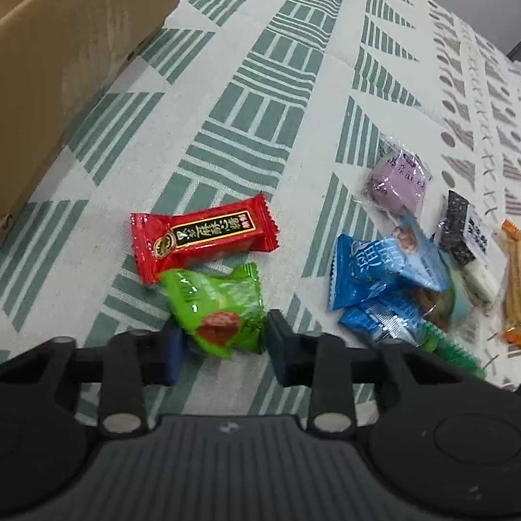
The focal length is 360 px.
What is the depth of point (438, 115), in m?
0.278
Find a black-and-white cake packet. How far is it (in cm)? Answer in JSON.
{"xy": [468, 248], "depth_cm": 19.3}
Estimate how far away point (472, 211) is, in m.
0.210
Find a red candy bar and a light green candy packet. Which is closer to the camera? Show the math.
Red candy bar: pixel (203, 241), depth ≈ 16.0 cm
Light green candy packet: pixel (220, 308), depth ≈ 13.4 cm
Compare the depths: 13.4 < 16.0
Closer: light green candy packet
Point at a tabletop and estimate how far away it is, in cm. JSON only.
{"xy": [280, 70], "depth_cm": 24.2}
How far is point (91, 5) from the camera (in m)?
0.118
